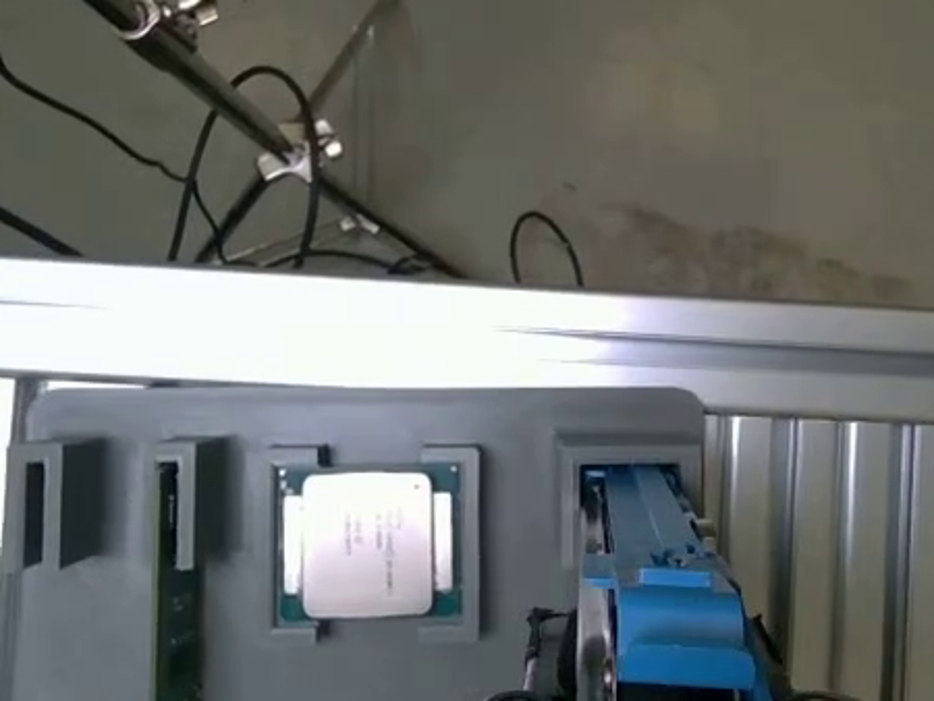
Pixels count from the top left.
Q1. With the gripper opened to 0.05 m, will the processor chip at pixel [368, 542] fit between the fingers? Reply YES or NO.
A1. YES

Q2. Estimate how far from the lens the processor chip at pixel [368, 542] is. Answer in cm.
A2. 24

